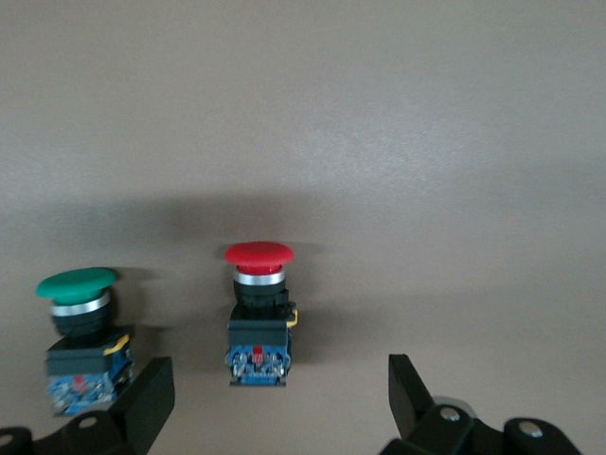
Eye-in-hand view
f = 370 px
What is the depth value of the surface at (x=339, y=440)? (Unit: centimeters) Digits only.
24.0
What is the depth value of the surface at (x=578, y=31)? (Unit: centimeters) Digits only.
21.0
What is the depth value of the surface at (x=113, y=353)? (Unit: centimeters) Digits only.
20.8
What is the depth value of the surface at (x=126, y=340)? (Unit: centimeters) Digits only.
21.7
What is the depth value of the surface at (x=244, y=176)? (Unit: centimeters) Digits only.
21.7
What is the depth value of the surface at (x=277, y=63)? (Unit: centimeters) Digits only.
20.9
